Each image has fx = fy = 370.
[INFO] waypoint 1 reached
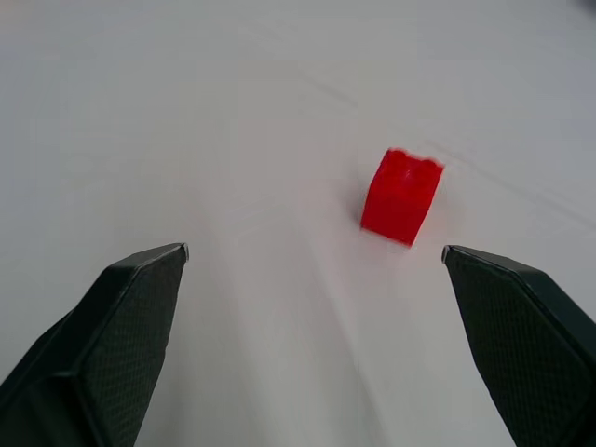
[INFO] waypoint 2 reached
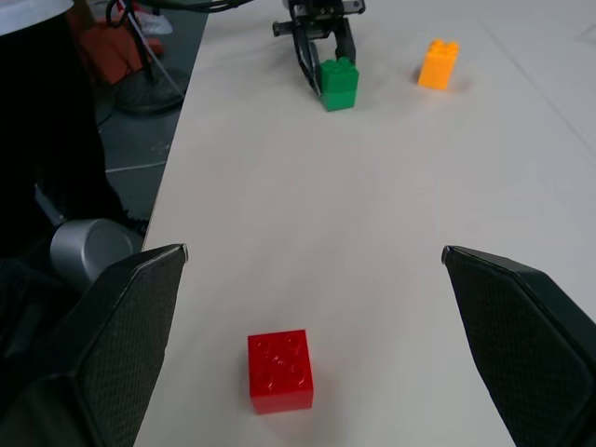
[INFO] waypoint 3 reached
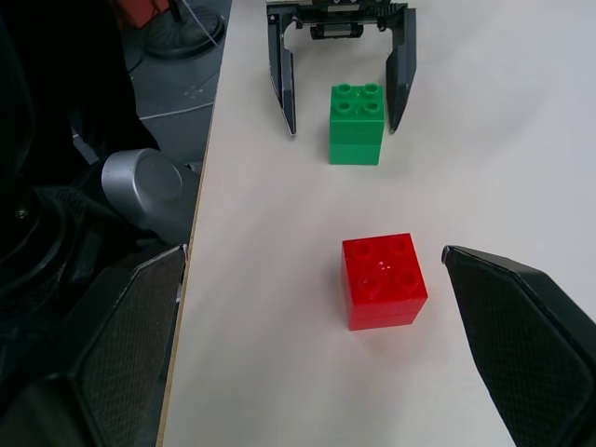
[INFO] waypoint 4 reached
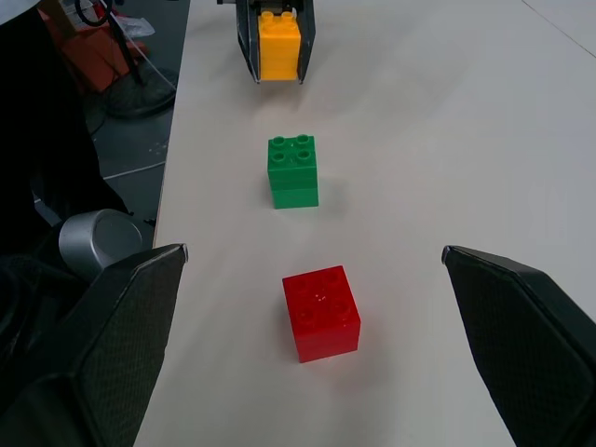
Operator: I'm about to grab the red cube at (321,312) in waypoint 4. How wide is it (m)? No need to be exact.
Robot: 0.03 m
